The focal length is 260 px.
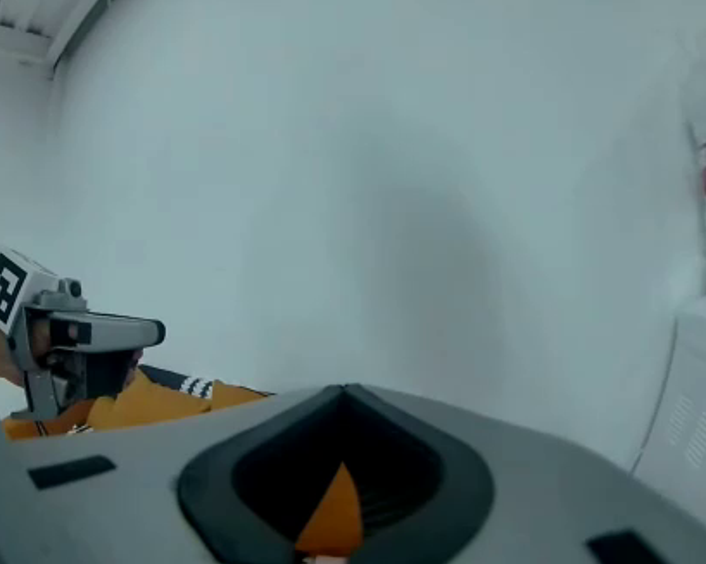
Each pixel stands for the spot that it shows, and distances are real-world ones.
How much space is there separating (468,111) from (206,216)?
704 mm

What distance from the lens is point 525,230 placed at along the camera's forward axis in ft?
1.46

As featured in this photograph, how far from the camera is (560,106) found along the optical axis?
0.36 metres

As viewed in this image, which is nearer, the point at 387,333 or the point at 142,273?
the point at 387,333

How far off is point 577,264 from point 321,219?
538 mm

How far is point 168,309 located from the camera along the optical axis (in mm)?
799

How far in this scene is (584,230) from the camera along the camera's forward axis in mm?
404

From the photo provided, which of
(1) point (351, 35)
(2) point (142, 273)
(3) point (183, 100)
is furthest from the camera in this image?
(2) point (142, 273)

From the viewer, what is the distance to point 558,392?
47.8cm

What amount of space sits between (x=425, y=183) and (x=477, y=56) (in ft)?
0.96

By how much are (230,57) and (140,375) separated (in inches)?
43.97

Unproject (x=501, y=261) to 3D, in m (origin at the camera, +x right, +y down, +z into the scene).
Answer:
(0.288, -0.037, 0.471)

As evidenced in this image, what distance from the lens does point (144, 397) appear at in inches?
28.02

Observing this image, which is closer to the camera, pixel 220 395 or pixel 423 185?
pixel 423 185

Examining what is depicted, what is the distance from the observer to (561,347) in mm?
461

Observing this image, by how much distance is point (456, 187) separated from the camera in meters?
0.47

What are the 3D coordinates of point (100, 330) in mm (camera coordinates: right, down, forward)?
(-222, 47, 175)

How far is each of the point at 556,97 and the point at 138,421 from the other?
1.41 meters

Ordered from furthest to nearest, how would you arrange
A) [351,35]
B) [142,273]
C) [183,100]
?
[142,273], [183,100], [351,35]

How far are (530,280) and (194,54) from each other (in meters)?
1.13

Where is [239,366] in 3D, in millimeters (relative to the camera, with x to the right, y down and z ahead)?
(-341, 260, 734)

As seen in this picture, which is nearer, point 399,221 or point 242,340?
point 399,221

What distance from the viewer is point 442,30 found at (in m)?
0.39
